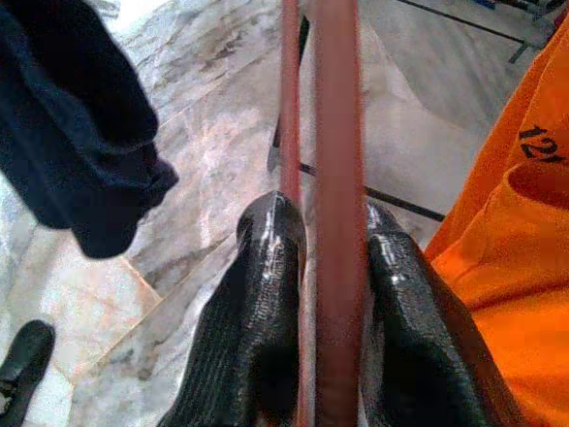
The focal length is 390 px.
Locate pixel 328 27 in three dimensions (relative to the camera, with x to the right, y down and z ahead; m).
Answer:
(0.008, -0.034, 0.071)

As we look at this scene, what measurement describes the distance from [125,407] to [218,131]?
547 millimetres

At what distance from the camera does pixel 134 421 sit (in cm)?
64.7

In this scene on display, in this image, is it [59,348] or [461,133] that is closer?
[59,348]

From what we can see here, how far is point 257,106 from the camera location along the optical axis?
895 mm

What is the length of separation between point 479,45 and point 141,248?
0.972m

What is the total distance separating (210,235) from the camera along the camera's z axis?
767mm

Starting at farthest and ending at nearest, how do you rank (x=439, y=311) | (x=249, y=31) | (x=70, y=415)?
(x=249, y=31), (x=70, y=415), (x=439, y=311)

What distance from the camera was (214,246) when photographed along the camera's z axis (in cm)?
75.9

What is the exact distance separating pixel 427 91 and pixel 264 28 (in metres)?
0.442

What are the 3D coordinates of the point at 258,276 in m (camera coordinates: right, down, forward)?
(-0.004, 0.011, 0.066)

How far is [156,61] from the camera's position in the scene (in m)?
0.925

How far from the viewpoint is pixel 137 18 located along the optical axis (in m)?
0.976

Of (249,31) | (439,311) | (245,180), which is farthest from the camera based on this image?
(249,31)

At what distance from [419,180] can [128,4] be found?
0.842m

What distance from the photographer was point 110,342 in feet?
2.252

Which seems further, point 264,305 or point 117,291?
point 117,291

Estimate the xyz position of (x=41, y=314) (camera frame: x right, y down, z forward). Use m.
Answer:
(-0.423, 0.176, 0.695)

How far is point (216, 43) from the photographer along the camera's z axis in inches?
37.93

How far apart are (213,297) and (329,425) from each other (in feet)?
0.096

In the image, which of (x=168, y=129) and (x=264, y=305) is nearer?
(x=264, y=305)

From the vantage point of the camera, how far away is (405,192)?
2.751 ft

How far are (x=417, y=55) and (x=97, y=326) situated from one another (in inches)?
36.98
